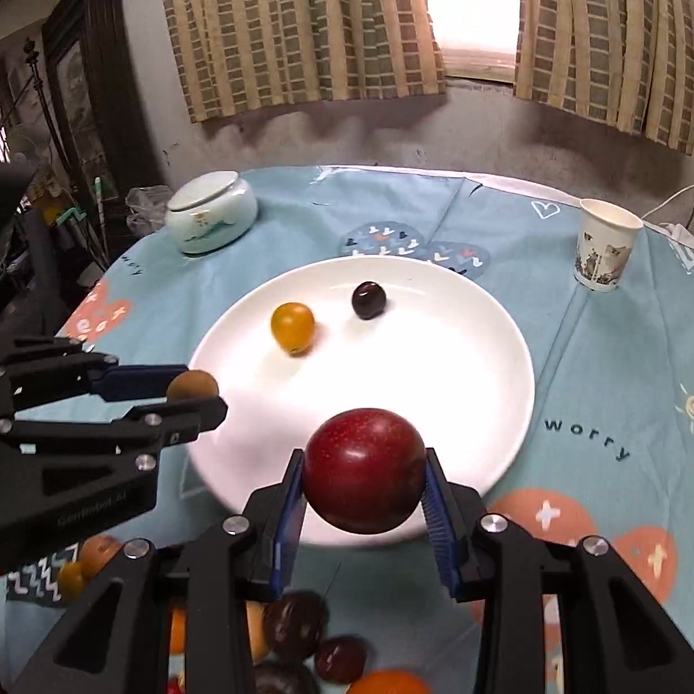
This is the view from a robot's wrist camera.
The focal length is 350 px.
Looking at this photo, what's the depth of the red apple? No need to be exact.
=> 9 cm.
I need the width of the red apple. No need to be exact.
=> My estimate is 4 cm.
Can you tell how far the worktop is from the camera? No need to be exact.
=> Estimated at 21 cm.
